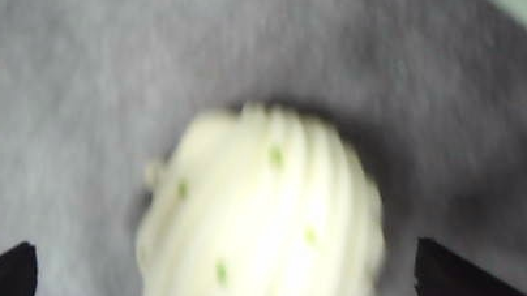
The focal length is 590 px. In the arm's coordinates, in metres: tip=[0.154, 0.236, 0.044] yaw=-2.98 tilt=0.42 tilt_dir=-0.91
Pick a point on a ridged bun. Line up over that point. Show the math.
Ridged bun: pixel (261, 243)
Going straight down, the gripper lands at: (230, 260)
Error right in the picture ≈ 0.008 m
Error up in the picture ≈ 0.006 m
Picture right, in the arm's axes = (cos(yaw), sin(yaw)) = (cos(-2.98), sin(-2.98)) = (-0.987, -0.161)
Picture up, in the arm's axes = (-sin(yaw), cos(yaw)) = (0.161, -0.987)
Move = error right × picture right + error up × picture up = 0.008 × (-0.987, -0.161) + 0.006 × (0.161, -0.987) = (-0.007, -0.007) m
Target = tip + move = (0.154, 0.236) + (-0.007, -0.007) = (0.147, 0.229) m
Length of the move = √((-0.007)² + (-0.007)²) = 0.010 m
Lined up before moving (within 0.02 m)? 0.010 < 0.02, so yes
